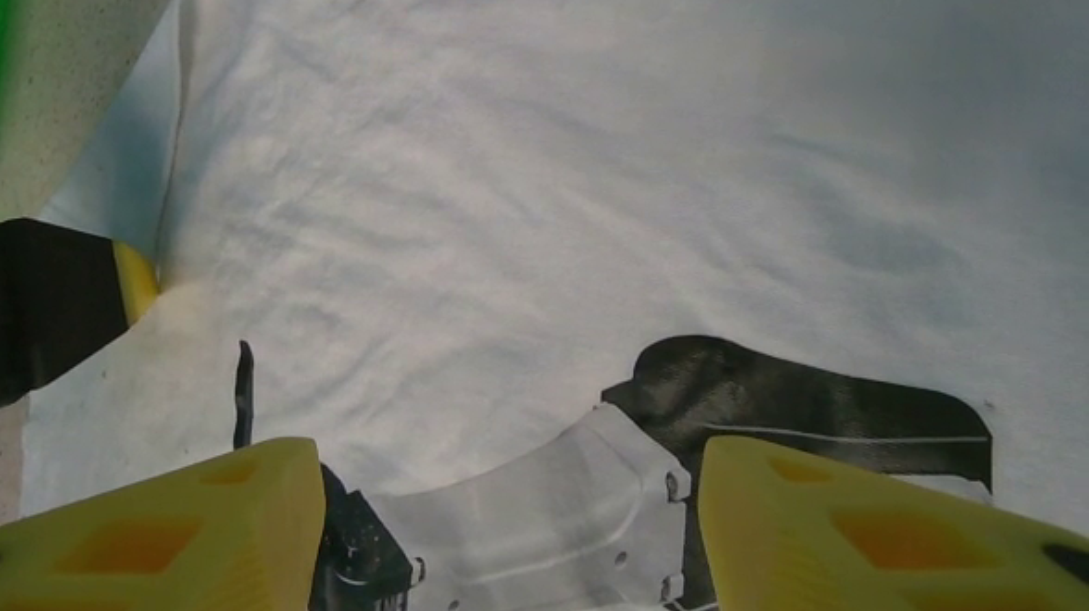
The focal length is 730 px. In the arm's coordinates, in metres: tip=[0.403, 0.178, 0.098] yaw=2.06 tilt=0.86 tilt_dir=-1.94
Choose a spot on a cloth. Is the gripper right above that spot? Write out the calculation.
Cloth: pixel (728, 67)
Going straight down, the gripper lands at: (740, 405)
Offset right in the picture: about 0.003 m
Offset up in the picture: about 0.076 m
Picture right, in the arm's axes = (cos(yaw), sin(yaw)) = (cos(2.06), sin(2.06)) = (-0.470, 0.883)
Picture up, in the arm's axes = (-sin(yaw), cos(yaw)) = (-0.883, -0.470)
Move = offset right * picture right + offset up * picture up = 0.003 * (-0.470, 0.883) + 0.076 * (-0.883, -0.470) = (-0.069, -0.033) m
New position = tip + move = (0.403, 0.178) + (-0.069, -0.033) = (0.334, 0.145) m
Length of the move = sqrt((-0.069)^2 + (-0.033)^2) = 0.076 m
Lined up (within 0.02 m)? 0.076 >= 0.02, so no
